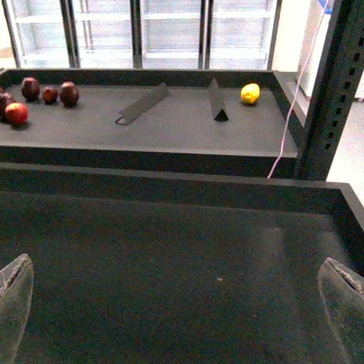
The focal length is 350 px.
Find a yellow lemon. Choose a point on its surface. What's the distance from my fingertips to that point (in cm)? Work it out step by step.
Where the fingertips would meet: pixel (174, 269), depth ≈ 10.0 cm
Yellow lemon: pixel (248, 93), depth ≈ 130.2 cm
Forward = object depth - fingertip depth = 130.2 - 10.0 = 120.2 cm
Right of the fingertips ≈ 37.4 cm
Down from the fingertips ≈ -39.1 cm
Total distance = sqrt(forward^2 + right^2 + down^2) = sqrt(120.2^2 + 37.4^2 + (-39.1)^2) = 131.8 cm
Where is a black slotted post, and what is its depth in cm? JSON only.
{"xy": [334, 73], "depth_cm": 65.1}
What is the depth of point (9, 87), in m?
1.539
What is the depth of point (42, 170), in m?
0.821
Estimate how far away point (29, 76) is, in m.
1.559
